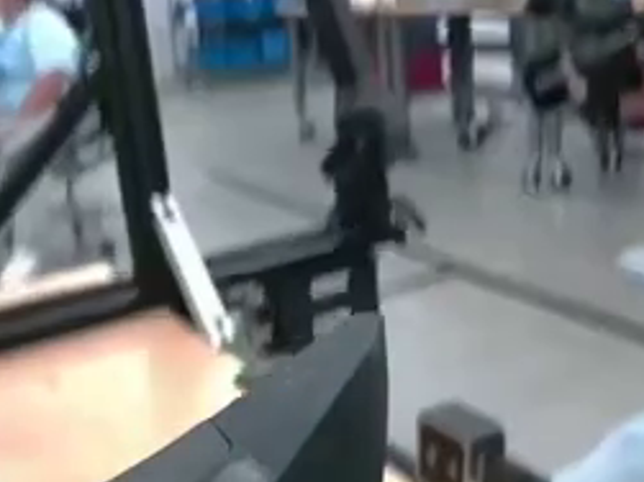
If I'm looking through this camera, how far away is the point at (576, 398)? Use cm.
approx. 223.9 centimetres
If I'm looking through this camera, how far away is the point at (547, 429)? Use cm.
approx. 210.3 centimetres
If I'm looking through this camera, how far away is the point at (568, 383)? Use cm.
approx. 232.3 centimetres
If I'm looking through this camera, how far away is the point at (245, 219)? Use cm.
approx. 413.2 centimetres
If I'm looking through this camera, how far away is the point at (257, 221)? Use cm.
approx. 406.4 centimetres
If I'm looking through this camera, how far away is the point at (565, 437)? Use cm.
approx. 206.6 centimetres
